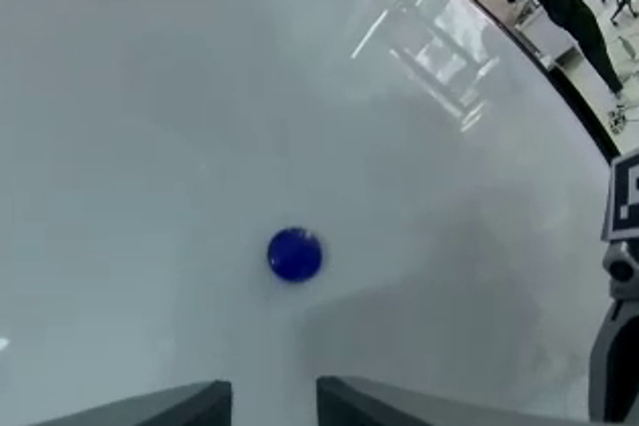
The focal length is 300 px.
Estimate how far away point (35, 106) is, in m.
0.194
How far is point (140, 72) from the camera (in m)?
0.215
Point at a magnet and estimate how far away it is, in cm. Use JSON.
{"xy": [295, 254], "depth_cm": 21.1}
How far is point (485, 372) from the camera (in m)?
0.230
